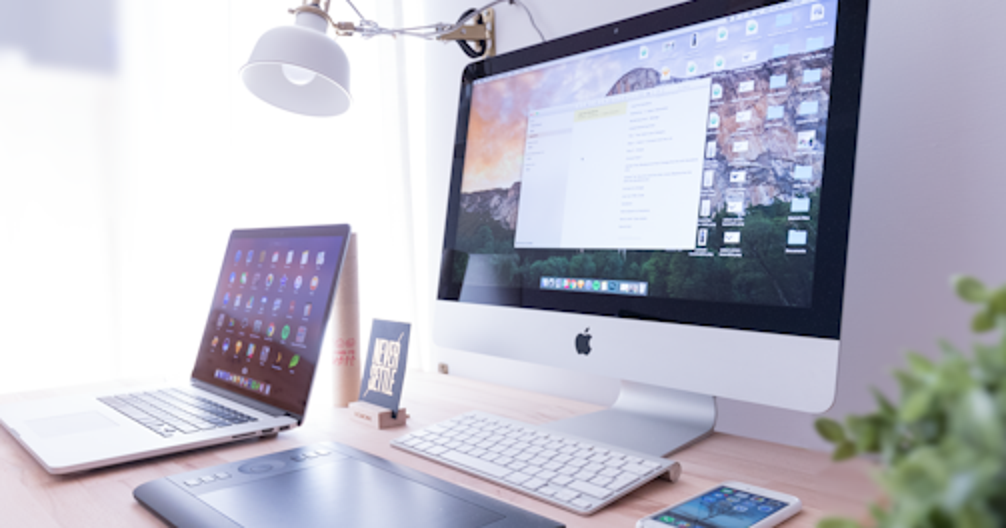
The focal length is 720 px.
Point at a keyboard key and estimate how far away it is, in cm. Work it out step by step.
Location: (477, 465)
Edges: (443, 455), (511, 473)
Size in the image = √((511 - 443)² + (473 - 455)²) = 70 px
True size ≈ 6.3 cm
Depth = focal length · true size / size in the image = 720 · 6.3 / 70 = 64.8 cm
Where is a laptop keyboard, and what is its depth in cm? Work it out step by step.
Location: (175, 411)
Edges: (99, 401), (257, 421)
Size in the image = √((257 - 99)² + (421 - 401)²) = 159 px
True size ≈ 17.6 cm
Depth = focal length · true size / size in the image = 720 · 17.6 / 159 = 79.7 cm
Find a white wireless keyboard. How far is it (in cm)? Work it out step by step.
Location: (539, 461)
Edges: (393, 441), (677, 479)
Size in the image = √((677 - 393)² + (479 - 441)²) = 287 px
True size ≈ 25.0 cm
Depth = focal length · true size / size in the image = 720 · 25.0 / 287 = 62.7 cm
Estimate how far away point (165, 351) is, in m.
1.204
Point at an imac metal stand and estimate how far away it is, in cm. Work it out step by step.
Location: (647, 421)
Edges: (545, 427), (715, 415)
Size in the image = √((715 - 545)² + (427 - 415)²) = 170 px
True size ≈ 18.0 cm
Depth = focal length · true size / size in the image = 720 · 18.0 / 170 = 76.2 cm
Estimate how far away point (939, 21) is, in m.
0.691
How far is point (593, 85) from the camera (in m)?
0.779
